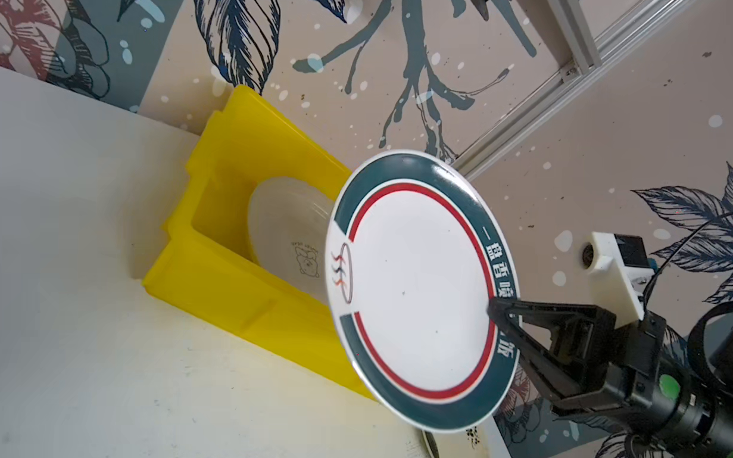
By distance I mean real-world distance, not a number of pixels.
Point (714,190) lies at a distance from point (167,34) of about 73 centimeters.
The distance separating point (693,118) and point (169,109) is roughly 73 centimeters.
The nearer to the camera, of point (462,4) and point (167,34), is point (167,34).
